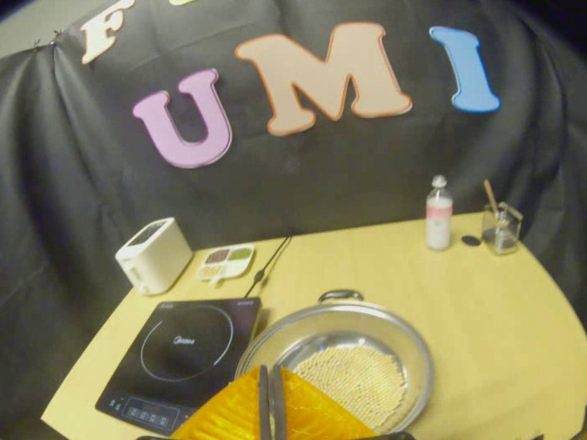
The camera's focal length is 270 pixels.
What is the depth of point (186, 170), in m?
0.691
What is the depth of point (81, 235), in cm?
75.2
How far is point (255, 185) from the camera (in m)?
0.715
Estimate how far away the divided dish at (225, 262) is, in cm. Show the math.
Physical size ≈ 15.9 cm
Edge pixels: (198, 269), (252, 256)
Size in the image = √((252 − 198)² + (269 − 256)²) = 56 px
Depth = focal length × physical size ÷ size in the image = 270 × 15.9 ÷ 56 = 76.7 cm
